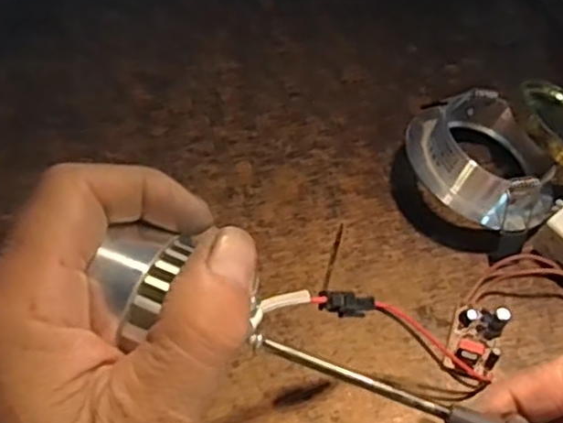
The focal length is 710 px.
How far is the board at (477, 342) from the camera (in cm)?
32.9
